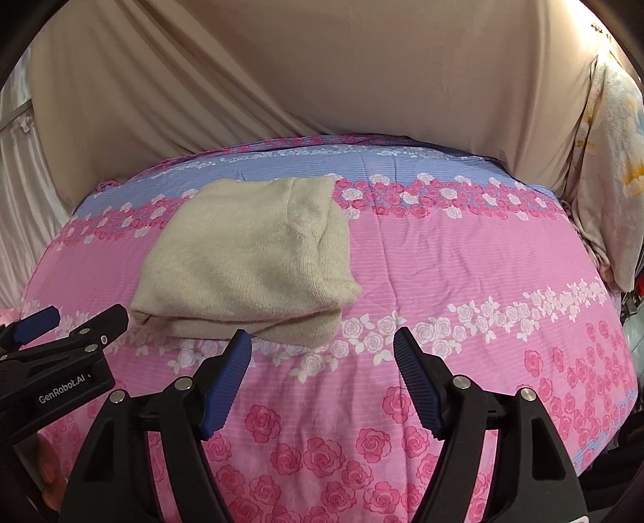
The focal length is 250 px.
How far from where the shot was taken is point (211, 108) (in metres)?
0.47

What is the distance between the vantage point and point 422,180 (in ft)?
1.51

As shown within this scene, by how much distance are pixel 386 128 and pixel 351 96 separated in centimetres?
13.0

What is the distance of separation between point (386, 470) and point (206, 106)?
0.74 meters

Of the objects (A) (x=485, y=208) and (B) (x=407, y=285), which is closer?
(B) (x=407, y=285)

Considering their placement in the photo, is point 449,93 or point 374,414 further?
point 449,93

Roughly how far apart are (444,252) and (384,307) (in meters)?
0.14

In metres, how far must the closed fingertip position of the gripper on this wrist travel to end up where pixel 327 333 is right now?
0.12

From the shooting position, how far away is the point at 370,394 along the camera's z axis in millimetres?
221

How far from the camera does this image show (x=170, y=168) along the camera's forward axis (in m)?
0.56

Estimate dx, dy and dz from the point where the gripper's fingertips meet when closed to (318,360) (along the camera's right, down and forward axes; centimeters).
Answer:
(-0.6, 5.5, 11.4)

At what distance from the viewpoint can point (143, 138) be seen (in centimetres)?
50.0

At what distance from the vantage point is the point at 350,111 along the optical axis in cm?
48.4

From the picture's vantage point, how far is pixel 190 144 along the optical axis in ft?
1.86

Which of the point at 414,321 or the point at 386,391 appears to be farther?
the point at 414,321

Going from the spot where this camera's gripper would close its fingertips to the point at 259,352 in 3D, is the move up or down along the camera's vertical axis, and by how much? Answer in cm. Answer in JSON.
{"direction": "down", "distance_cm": 5.0}

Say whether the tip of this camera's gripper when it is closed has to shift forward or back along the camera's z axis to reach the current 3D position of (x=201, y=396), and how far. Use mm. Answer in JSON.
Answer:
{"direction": "back", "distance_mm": 59}

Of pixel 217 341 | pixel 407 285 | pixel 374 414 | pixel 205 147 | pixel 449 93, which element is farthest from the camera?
pixel 205 147

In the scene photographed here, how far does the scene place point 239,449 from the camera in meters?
0.18

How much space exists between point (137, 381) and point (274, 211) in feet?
0.91

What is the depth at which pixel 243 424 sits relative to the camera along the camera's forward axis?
7.91 inches

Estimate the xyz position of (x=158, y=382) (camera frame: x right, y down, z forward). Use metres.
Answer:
(-0.189, 0.129, 0.218)

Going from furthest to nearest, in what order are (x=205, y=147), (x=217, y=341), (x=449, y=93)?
(x=205, y=147), (x=449, y=93), (x=217, y=341)

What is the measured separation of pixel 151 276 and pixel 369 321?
9.64 inches

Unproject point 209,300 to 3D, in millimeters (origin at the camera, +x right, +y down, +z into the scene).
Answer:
(-103, 27, 209)

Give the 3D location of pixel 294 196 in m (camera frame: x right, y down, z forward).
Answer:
(-0.038, -0.098, 0.318)

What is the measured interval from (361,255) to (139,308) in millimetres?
283
